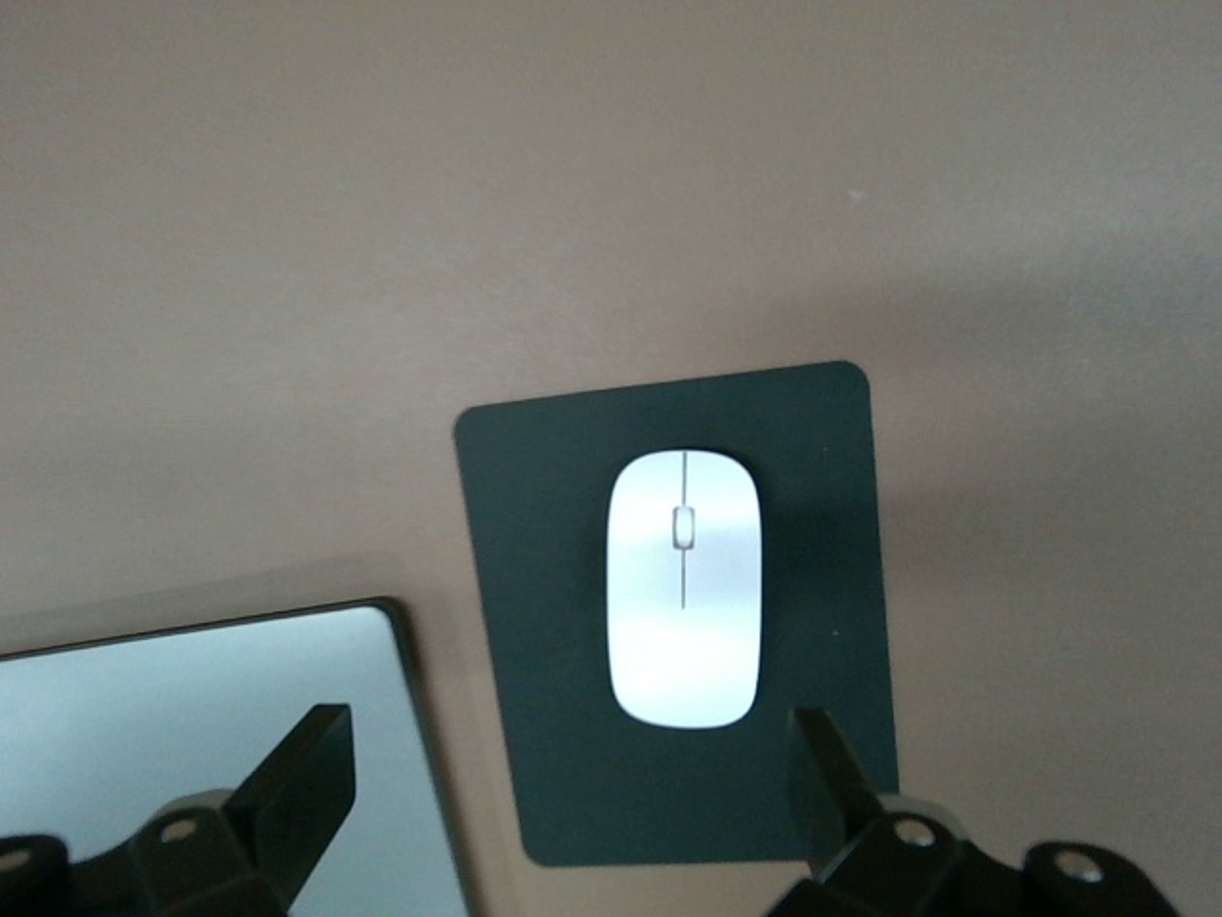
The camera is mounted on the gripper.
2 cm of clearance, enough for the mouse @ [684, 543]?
No
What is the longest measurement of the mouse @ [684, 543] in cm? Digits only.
11.2
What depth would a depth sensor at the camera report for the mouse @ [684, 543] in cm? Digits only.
28.3
